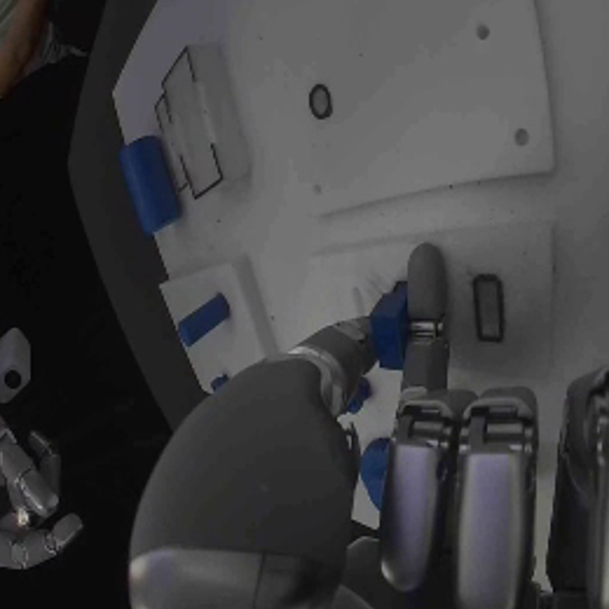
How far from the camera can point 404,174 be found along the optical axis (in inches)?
4.62

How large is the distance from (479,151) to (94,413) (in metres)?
1.540

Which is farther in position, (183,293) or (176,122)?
(183,293)

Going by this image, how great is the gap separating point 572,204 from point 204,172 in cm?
18.5

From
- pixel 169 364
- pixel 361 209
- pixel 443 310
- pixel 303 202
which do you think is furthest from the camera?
pixel 169 364

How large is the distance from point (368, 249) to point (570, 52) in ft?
0.336

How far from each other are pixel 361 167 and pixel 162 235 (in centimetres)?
23.8

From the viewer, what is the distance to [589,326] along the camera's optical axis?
89 mm

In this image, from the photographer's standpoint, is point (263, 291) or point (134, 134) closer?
point (263, 291)

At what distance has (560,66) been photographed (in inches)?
2.82

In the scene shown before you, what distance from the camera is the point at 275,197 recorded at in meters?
0.183

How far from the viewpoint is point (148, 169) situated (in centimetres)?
23.6

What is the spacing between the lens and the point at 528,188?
0.093 metres

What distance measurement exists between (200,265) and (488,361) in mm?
231

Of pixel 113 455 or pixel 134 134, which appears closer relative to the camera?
pixel 134 134

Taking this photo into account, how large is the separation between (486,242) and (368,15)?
82 millimetres

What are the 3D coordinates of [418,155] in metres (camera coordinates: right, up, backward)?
(0.040, 0.046, -0.111)

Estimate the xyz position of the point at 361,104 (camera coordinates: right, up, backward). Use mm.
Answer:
(20, 64, -119)

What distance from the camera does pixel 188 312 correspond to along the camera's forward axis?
0.961ft

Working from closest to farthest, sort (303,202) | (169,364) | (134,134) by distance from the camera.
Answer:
1. (303,202)
2. (134,134)
3. (169,364)

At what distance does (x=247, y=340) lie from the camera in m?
0.239

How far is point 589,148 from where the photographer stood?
7.4 centimetres

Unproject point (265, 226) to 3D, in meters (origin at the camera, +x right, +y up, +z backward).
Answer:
(-0.024, 0.038, -0.197)
